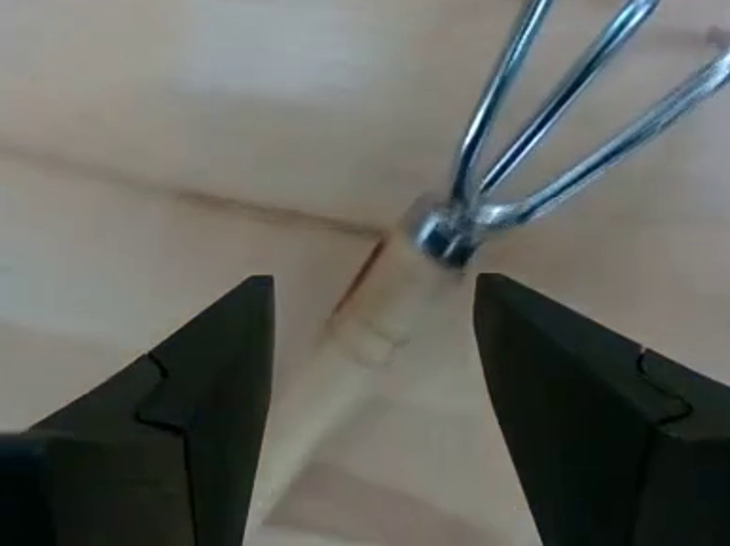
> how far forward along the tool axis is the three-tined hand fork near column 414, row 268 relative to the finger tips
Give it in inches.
0.7
